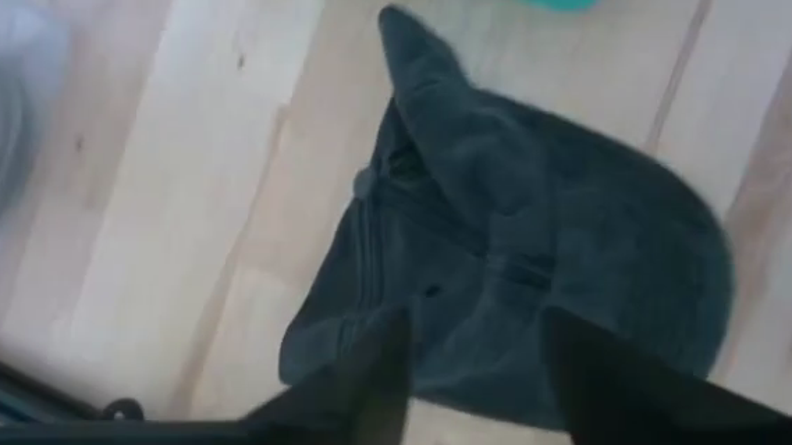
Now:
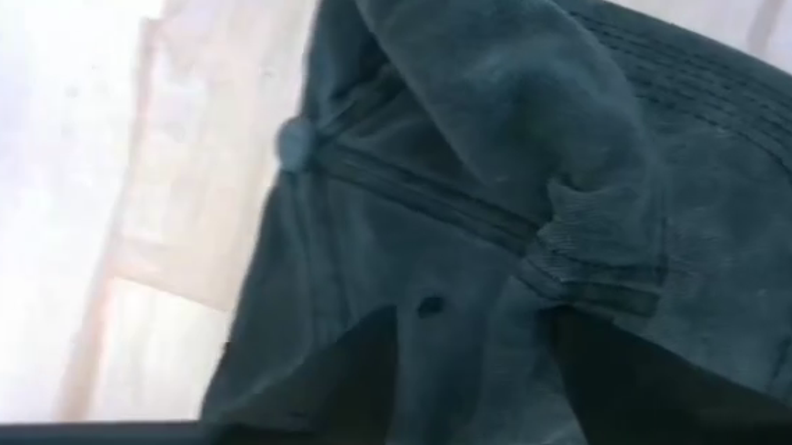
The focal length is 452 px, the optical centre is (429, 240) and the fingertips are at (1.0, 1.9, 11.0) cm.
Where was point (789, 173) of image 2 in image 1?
[634, 213]
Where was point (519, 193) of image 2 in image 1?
[479, 221]
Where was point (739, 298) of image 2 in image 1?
[600, 282]
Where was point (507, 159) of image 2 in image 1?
[471, 201]
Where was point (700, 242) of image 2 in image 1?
[579, 250]
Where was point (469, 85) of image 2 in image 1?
[451, 159]
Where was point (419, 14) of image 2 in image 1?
[428, 120]
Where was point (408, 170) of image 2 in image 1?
[429, 206]
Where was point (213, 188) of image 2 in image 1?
[309, 208]
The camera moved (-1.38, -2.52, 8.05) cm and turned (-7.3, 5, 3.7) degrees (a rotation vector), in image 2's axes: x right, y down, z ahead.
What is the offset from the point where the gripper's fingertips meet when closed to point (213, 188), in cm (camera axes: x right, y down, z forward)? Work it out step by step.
Match in image 1: (309, 208)
Lens distortion: small
With the camera's turn undone = (309, 208) rotated by (7.3, -5, -3.7) degrees = (259, 157)
Disparity in x = 259 - 213 = 46 px
Pixels from centre = 259 - 429 = -170 px
Depth = (focal length · move right - pixels from centre · move ahead) / disparity = (452 · (-1.38) - (-170) · 8.05) / 46 = (-623.76 - (-1368.5)) / 46 = 744.74 / 46 = 16.2 cm
Right of the camera = (x - centre x) · depth / focal length = (213 - 429) · 16.2 / 452 = -7.7 cm
Down from the camera = (y - centre y) · depth / focal length = (188 - 240) · 16.2 / 452 = -1.9 cm
From the fingertips = (right, down, depth) - fingertips = (-7.7, -1.9, 16.2) - (1.0, 1.9, 11.0) = (-8.7, -3.8, 5.2) cm
Would the fingertips close on that exact spot? no
